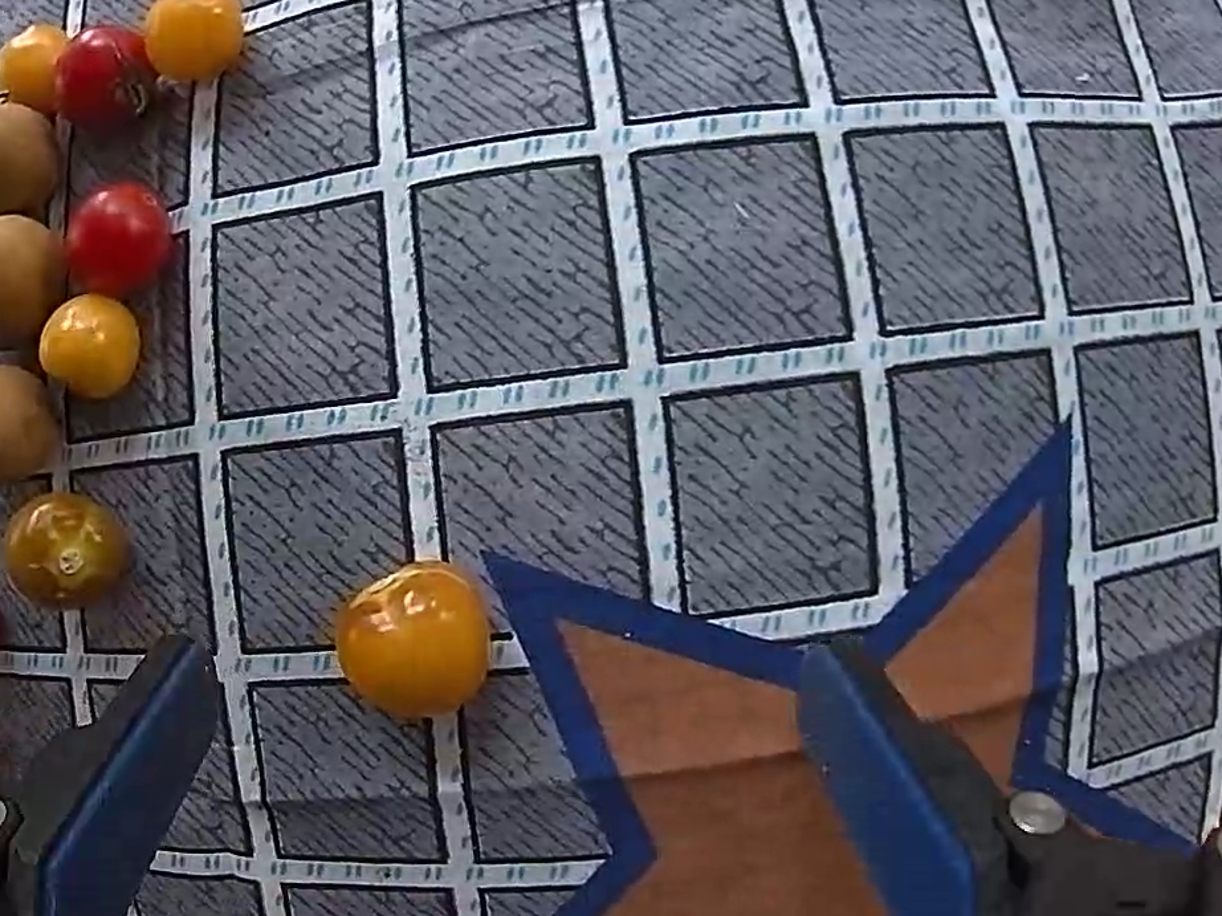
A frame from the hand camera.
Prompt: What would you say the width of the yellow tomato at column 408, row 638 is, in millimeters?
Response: Probably around 25 mm.

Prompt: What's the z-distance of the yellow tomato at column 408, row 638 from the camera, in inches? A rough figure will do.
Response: It's roughly 5 in from the lens.

